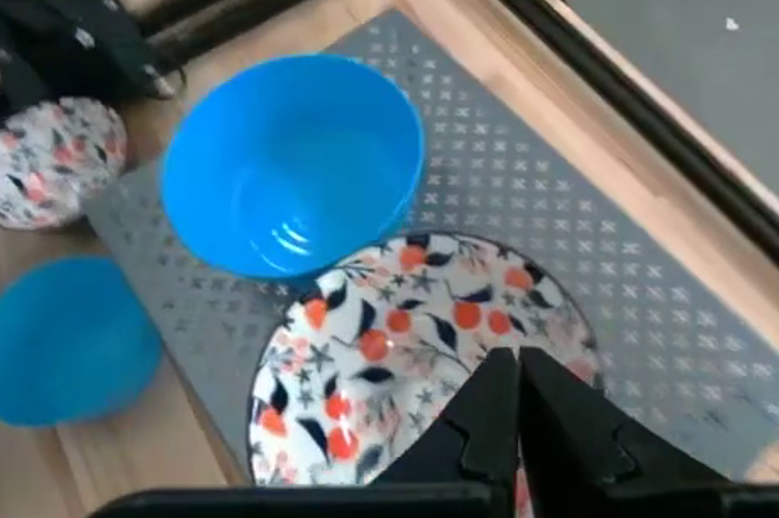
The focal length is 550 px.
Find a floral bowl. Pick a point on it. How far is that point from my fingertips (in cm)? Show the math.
Where the fingertips would meet: at (523, 369), depth ≈ 10.9 cm
Floral bowl: at (408, 351), depth ≈ 22.5 cm
Ahead = object depth - fingertip depth = 22.5 - 10.9 = 11.6 cm
Right of the fingertips ≈ -3.6 cm
Down from the fingertips ≈ 1.2 cm
Total distance = √(ahead² + right² + down²) = √(11.6² + (-3.6)² + 1.2²) = 12.2 cm
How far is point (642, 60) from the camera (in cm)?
153.7
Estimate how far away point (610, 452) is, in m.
0.065
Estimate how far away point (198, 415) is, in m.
0.390
